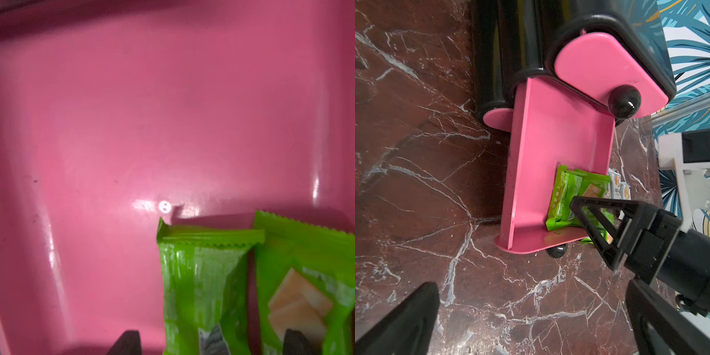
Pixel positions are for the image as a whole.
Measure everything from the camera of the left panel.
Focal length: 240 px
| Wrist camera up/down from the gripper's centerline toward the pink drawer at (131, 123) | Up |
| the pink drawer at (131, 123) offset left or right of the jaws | 3.9 cm left |
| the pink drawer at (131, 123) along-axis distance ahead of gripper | 5.9 cm |
